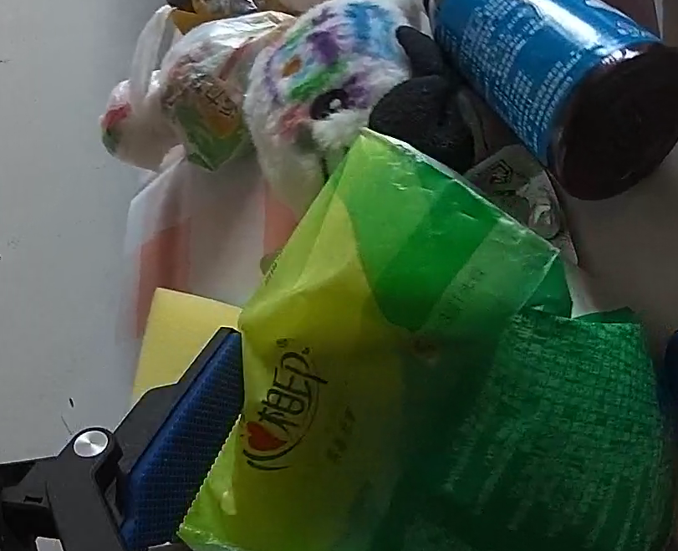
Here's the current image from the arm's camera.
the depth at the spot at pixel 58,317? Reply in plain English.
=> The photo places the spot at pixel 58,317 at a depth of 16.4 inches.
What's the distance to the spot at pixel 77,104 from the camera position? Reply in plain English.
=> From the viewpoint of this photo, the spot at pixel 77,104 is 18.8 inches away.
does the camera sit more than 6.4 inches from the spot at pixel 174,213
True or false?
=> true
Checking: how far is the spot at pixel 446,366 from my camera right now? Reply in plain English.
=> The spot at pixel 446,366 is at a depth of 3.7 inches.
